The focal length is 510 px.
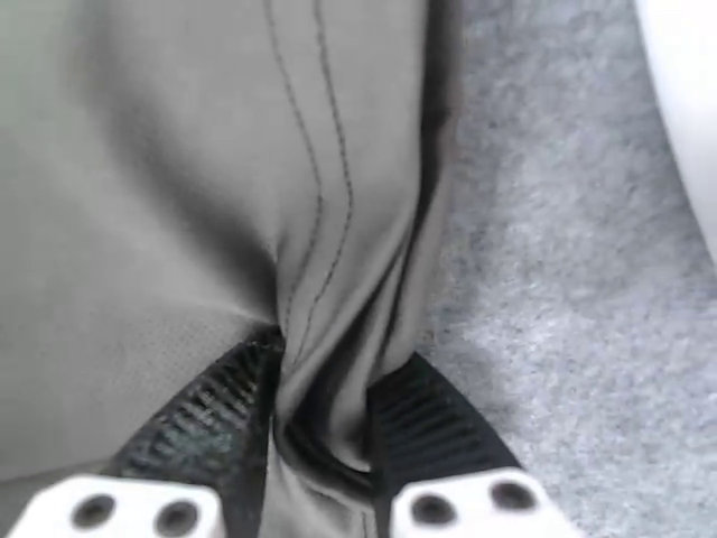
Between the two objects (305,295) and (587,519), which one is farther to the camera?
(587,519)

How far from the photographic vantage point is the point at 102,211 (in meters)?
0.12

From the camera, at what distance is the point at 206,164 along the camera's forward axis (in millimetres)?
110

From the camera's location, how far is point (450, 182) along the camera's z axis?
0.10 meters

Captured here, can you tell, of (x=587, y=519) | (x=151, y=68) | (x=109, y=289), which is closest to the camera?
(x=151, y=68)

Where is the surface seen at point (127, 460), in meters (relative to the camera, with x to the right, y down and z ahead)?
(-0.036, 0.031, 0.082)

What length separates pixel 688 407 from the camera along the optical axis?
0.418 ft

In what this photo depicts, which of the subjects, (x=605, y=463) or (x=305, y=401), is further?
(x=605, y=463)

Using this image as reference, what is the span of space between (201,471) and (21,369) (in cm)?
8.2

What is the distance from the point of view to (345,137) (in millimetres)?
103

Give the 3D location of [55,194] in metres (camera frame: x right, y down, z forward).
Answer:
(-0.067, -0.016, 0.116)

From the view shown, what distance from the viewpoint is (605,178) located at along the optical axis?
0.343ft

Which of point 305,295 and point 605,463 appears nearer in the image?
point 305,295

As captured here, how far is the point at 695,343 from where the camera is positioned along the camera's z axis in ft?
0.39

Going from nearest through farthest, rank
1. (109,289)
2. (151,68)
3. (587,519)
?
(151,68)
(109,289)
(587,519)

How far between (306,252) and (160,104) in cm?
4.3

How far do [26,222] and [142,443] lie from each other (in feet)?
0.22

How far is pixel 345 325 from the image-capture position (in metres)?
0.11

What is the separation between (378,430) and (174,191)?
2.66 inches

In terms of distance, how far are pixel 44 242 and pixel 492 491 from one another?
4.38 inches

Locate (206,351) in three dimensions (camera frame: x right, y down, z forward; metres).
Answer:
(-0.037, 0.022, 0.129)

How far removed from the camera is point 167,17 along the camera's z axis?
0.10m

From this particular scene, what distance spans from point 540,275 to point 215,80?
0.267ft
